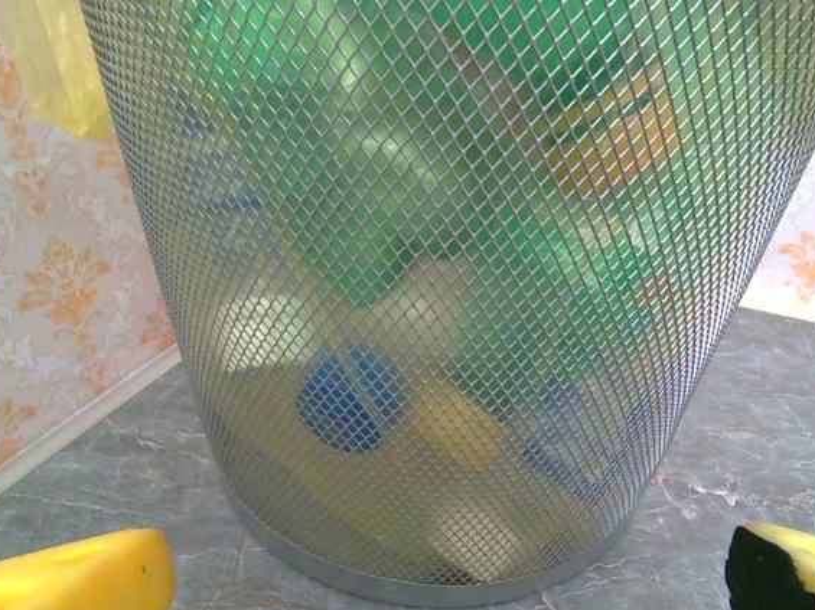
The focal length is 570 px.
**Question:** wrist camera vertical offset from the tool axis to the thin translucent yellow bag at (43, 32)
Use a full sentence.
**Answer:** In the gripper's frame, the thin translucent yellow bag at (43, 32) sits relative to its pointing line, up or down, at 8.2 cm up.

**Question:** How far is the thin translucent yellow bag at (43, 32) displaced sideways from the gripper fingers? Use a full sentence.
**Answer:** The left/right displacement of the thin translucent yellow bag at (43, 32) relative to the tool tip is 10.5 cm to the left.

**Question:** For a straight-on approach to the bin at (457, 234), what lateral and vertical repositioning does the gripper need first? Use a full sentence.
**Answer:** Centering the claw on the bin means moving it 0.3 cm to the right and 3.9 cm up.

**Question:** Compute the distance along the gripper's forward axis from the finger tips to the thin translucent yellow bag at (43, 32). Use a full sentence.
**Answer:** Ignoring sideways offset, the thin translucent yellow bag at (43, 32) is ahead of the fingertips along the approach axis by 9.7 cm.

